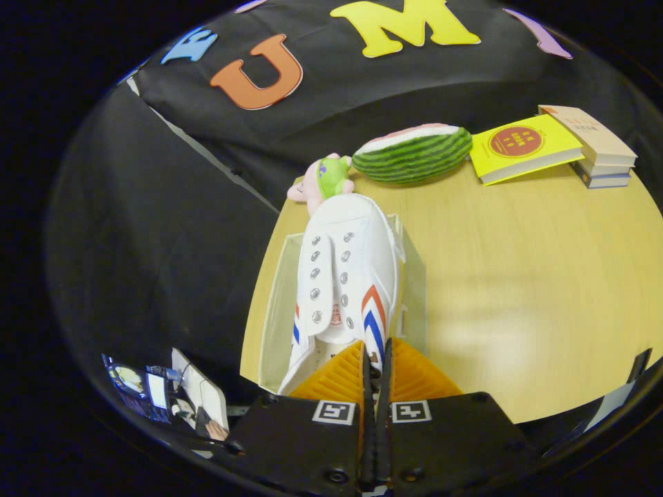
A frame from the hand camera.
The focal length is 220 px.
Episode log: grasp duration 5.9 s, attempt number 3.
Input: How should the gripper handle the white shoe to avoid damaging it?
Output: Grip it gently, without crushing the upper.
Input: distance between the pale wooden worktop @ [549, 276] and the spot at [382, 306]?
Output: Approximately 32.6 cm
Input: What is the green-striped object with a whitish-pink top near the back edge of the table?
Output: It appears to be a plush or cushion shaped like a slice of watermelon.
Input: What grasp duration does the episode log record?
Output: The episode log records a grasp duration of 5.9 s.
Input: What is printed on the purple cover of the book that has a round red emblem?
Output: The cover of the book with the round red emblem is yellow, not purple.
